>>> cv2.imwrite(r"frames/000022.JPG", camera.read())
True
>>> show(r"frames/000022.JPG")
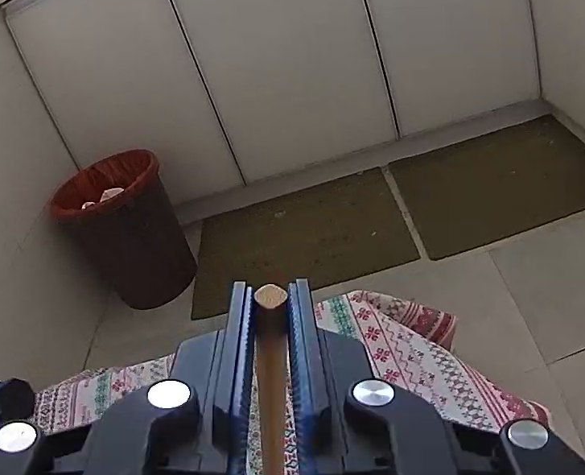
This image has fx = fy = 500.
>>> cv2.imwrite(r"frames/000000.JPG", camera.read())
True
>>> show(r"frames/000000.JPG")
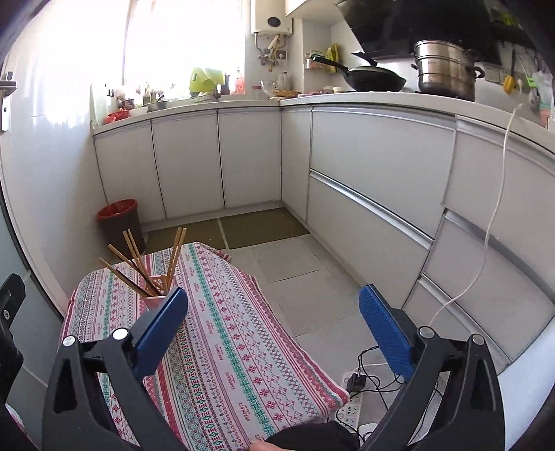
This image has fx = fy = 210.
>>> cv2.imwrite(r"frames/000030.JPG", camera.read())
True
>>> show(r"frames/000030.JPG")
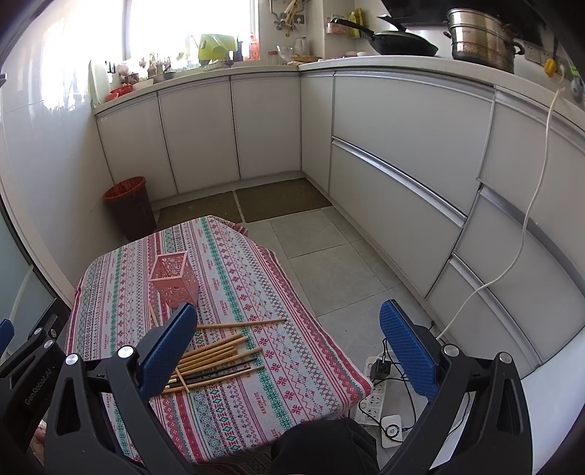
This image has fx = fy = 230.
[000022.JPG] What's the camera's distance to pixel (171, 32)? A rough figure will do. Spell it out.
Forty inches

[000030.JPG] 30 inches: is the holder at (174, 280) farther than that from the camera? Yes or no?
No

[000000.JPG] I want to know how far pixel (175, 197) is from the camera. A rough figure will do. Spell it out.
Forty-nine inches

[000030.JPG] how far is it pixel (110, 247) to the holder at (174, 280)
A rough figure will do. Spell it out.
Thirty-five inches

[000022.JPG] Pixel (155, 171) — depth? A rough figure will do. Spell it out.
Forty inches

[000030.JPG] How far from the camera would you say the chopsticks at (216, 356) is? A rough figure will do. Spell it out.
Fourteen inches

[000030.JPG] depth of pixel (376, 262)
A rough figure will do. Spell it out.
Thirty-six inches

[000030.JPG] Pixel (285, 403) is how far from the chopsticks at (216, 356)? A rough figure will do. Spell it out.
Six inches

